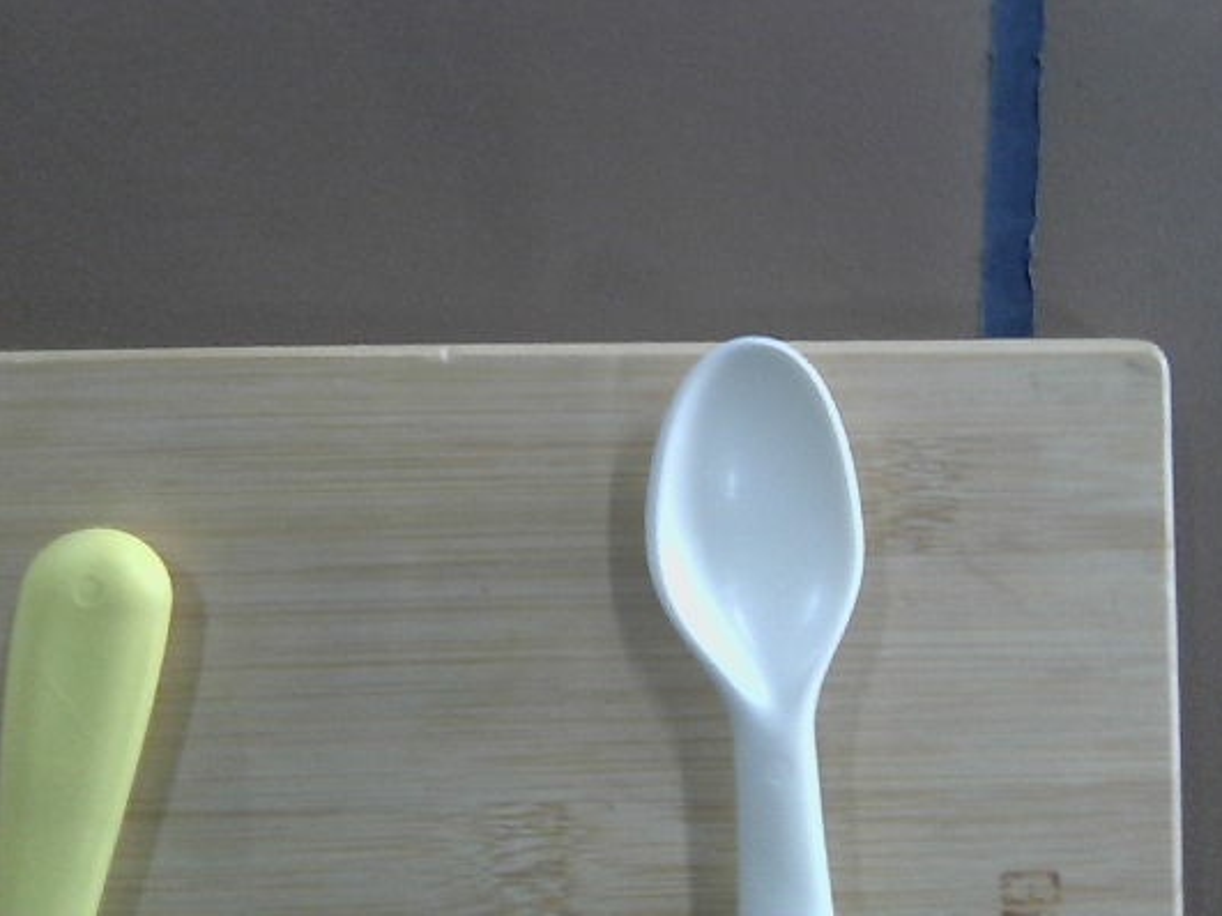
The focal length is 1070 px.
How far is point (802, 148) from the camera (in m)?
0.190
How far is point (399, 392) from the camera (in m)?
0.171
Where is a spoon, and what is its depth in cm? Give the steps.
Pixel: (88, 638)
Endpoints: (2, 714), (143, 737)
Size in pixels = sqrt((143 - 2)^2 + (737 - 714)^2) = 143 px
True size: about 2.1 cm
Distance from the camera = focal length * true size / size in pixels = 1070 * 2.1 / 143 = 15.7 cm
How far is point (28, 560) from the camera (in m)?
0.167
